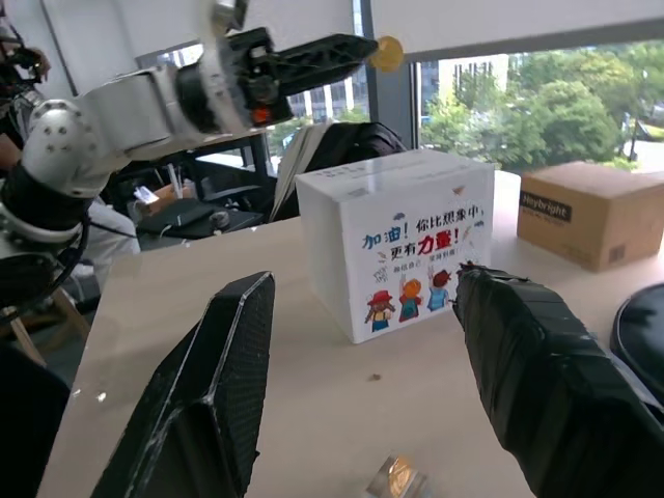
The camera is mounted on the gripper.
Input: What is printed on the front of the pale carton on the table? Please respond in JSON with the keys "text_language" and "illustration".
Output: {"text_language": "Chinese", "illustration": "three cartoon children"}
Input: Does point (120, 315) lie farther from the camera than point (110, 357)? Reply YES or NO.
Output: YES.
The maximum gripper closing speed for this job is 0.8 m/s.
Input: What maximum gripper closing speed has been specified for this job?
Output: 0.8 m/s
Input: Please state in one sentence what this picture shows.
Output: The picture shows a tabletop viewed between two black gripper fingers, with boxes on the table, another robot arm holding a round golden object, and windows looking out on trees.
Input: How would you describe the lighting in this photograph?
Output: The scene is lit by daylight from the windows, which leaves the outdoor view bright and parts of the interior dark.
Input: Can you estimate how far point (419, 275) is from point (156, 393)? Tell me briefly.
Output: The 3D distance between point (156, 393) and point (419, 275) comes to 35.9 cm.
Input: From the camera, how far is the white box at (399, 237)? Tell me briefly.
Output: The white box at (399, 237) appears at a camera distance of 37.4 cm.
